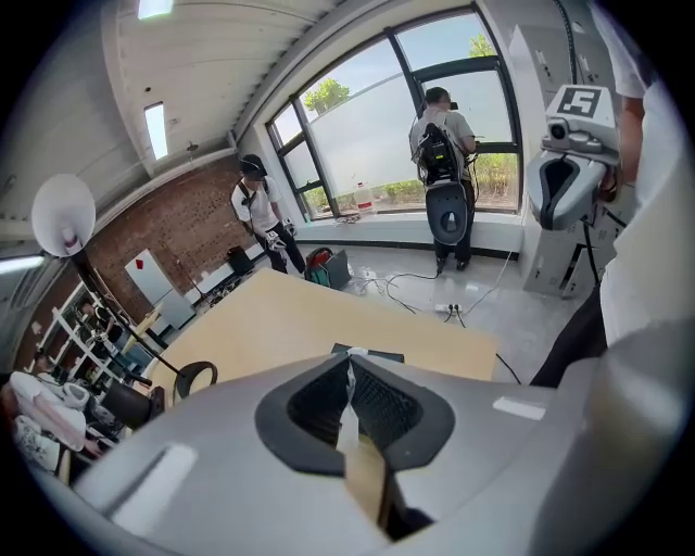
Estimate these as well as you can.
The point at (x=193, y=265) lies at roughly 272 cm from the camera.
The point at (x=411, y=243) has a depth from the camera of 196 cm.
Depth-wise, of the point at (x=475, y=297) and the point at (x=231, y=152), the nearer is the point at (x=475, y=297).
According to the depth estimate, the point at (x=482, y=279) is 125 cm from the camera.
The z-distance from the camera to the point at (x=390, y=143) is 161 cm.
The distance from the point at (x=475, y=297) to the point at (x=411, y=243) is 102 cm.
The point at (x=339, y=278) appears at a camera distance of 172 cm.
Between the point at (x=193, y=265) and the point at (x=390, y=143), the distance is 414 cm.
